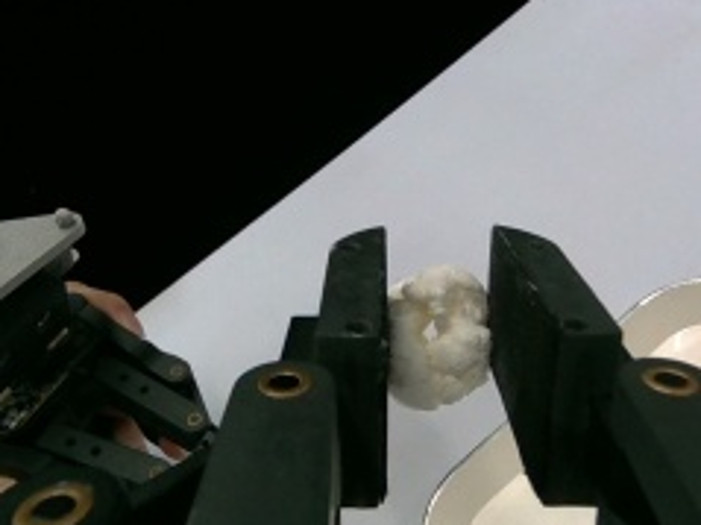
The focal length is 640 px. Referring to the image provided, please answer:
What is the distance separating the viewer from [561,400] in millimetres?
74

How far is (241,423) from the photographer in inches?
2.54

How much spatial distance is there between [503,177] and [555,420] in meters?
0.316

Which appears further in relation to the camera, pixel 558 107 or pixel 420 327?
pixel 558 107

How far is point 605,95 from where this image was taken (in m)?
0.376

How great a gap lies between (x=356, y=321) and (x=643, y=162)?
0.287m

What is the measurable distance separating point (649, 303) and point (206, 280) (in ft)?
1.134

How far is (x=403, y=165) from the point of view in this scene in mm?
458

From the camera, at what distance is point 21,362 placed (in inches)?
9.30

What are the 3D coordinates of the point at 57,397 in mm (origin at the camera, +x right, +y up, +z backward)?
(-108, -50, -243)

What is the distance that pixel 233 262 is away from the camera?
49.7cm

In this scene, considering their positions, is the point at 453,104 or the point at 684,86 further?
the point at 453,104

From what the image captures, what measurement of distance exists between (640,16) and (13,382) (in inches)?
16.74

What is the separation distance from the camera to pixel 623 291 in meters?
0.267

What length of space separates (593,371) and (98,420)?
225 millimetres

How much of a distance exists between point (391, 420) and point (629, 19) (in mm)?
326

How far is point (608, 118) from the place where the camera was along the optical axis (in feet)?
1.179

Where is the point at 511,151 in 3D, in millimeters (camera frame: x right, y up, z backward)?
(101, 70, -391)

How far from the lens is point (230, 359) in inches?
15.84

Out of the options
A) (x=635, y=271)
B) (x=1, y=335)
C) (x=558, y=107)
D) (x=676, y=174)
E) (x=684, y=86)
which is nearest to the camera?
(x=1, y=335)

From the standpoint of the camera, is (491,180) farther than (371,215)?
No

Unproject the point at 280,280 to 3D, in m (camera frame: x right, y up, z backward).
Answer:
(-0.047, -0.012, -0.438)

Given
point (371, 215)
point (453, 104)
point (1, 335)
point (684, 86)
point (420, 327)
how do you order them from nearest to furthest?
1. point (420, 327)
2. point (1, 335)
3. point (684, 86)
4. point (371, 215)
5. point (453, 104)
